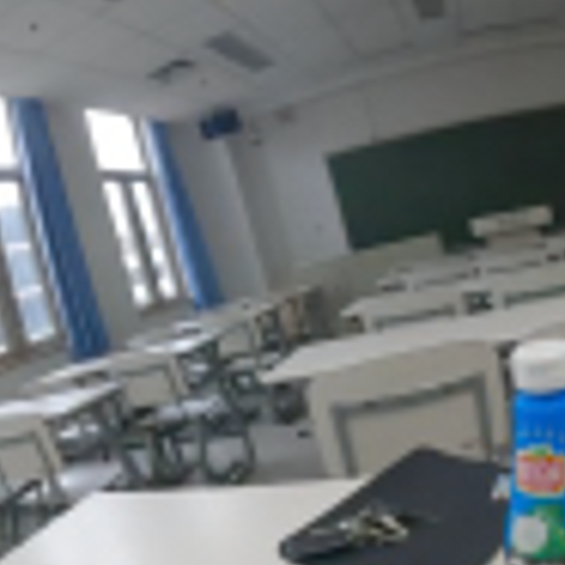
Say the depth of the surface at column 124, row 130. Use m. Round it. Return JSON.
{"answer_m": 5.7}
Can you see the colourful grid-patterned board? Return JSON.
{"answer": false}
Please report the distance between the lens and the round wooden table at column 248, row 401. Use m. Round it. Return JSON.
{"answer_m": null}
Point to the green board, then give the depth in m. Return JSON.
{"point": [507, 173], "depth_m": 6.1}
